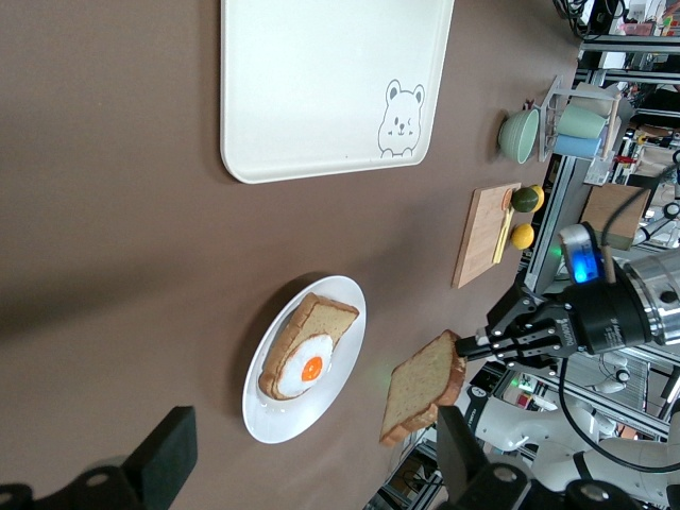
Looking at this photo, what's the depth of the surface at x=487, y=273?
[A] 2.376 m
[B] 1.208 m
B
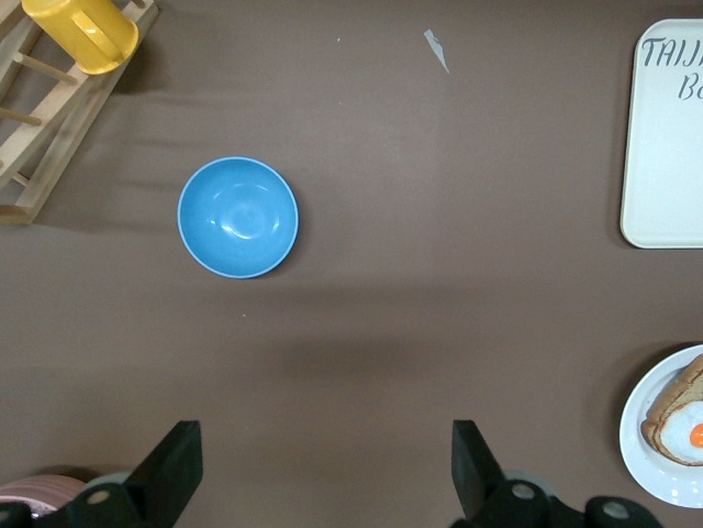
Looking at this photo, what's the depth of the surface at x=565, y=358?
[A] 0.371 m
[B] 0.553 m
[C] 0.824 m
B
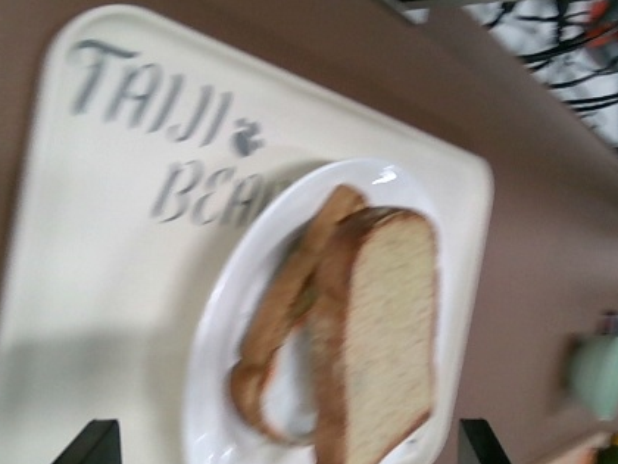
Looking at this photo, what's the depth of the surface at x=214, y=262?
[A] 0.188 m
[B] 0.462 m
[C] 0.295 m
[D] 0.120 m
C
